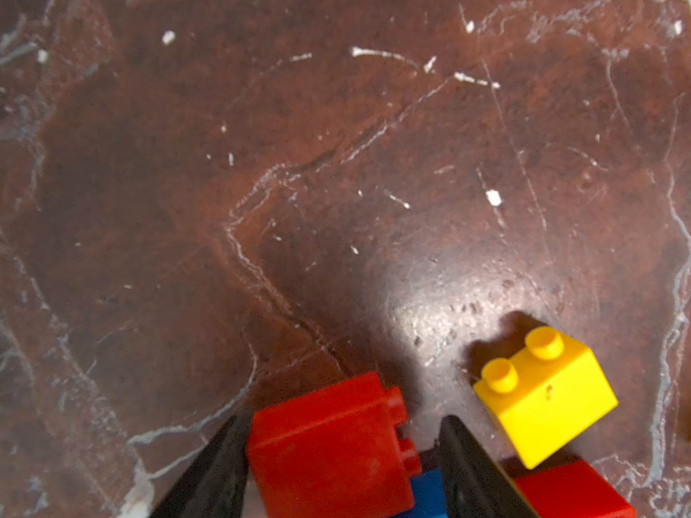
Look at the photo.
the red brick near <330, 457> distance to camera: 9 centimetres.
camera depth of the spot at pixel <250, 317>: 10 centimetres.
z offset the spot at pixel <283, 378> from the spot at pixel <222, 438>: 2 centimetres.
the red brick near <330, 457> / the spot at pixel <541, 380> distance: 6 centimetres.
the spot at pixel <533, 114> depth estimate: 10 centimetres.
